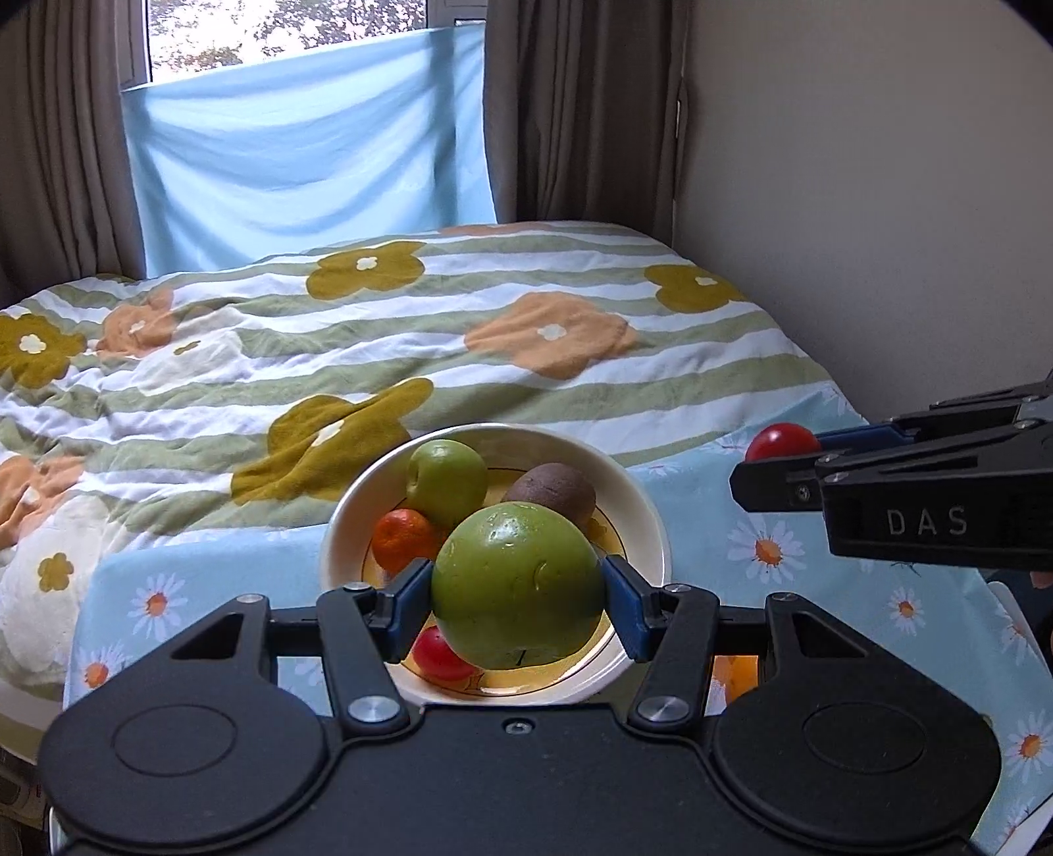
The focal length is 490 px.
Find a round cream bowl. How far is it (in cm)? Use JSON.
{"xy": [506, 447], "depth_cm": 33.8}
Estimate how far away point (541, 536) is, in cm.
12.7
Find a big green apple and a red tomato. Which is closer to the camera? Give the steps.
Big green apple: pixel (517, 581), depth ≈ 12.1 cm
Red tomato: pixel (784, 438), depth ≈ 15.7 cm
Depths: 12.1 < 15.7
Closer to the camera: big green apple
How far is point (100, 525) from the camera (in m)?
0.508
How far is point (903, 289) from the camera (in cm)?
65.0
